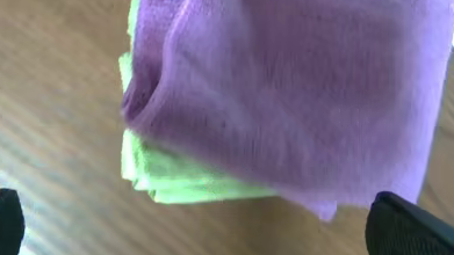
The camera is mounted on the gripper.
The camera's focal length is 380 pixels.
sideways and vertical correction to aim the gripper at the cloth at (x=293, y=41)?
Answer: 4.6 cm right, 1.3 cm up.
20 cm forward along the gripper axis — would that still leave it short of the cloth at (x=293, y=41)? (Y/N)
Answer: N.
